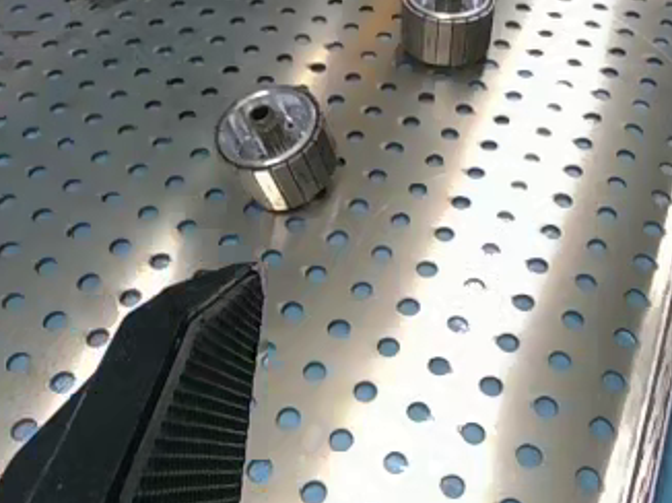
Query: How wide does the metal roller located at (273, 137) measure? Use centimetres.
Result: 3.0cm
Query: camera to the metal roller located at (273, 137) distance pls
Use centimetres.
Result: 25.4cm
